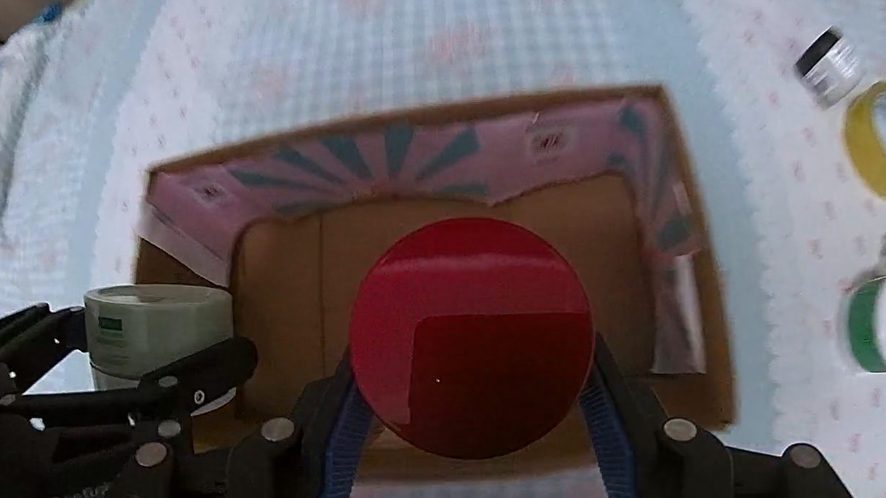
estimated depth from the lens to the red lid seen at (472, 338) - 8.9 cm
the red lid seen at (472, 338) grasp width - 5.1 cm
